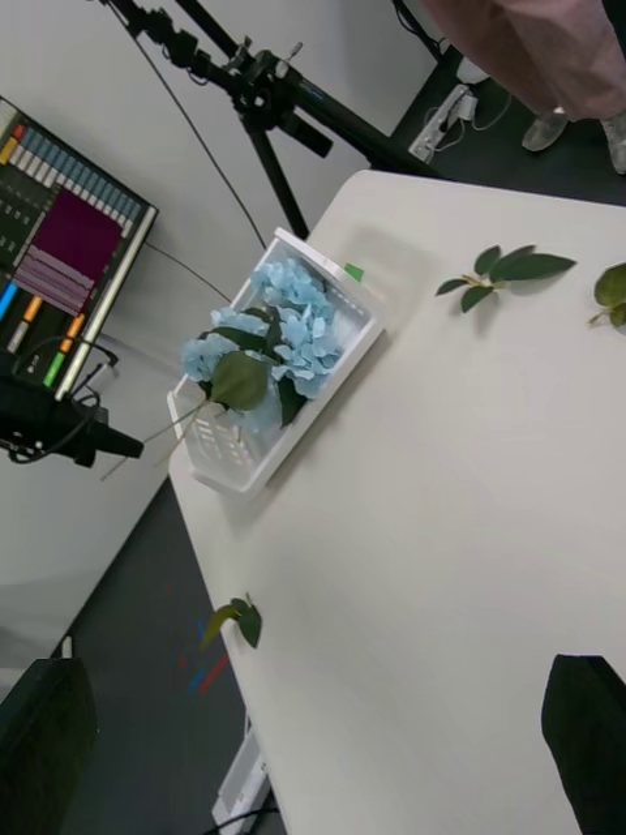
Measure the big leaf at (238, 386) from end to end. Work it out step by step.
Actual span ≈ 7.6 cm
Edges: (233, 408), (247, 355)
Apparent span = sqrt((247 - 233)^2 + (408 - 355)^2) = 55 px
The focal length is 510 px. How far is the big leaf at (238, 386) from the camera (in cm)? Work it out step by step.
Depth = focal length * actual span / apparent span = 510 * 7.6 / 55 = 70.5 cm
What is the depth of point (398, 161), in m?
1.14
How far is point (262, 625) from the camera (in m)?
0.69
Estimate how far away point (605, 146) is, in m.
1.56
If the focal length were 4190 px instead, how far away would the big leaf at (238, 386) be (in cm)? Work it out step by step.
Depth = focal length * actual span / apparent span = 4190 * 7.6 / 55 = 579.0 cm
